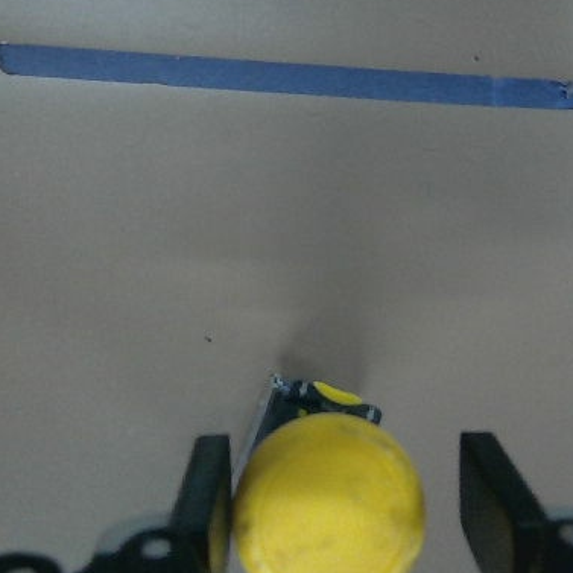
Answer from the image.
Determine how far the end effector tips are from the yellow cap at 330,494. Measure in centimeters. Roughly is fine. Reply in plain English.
Straight-line range from the fingertips to the yellow cap at 330,494: 2 centimeters.
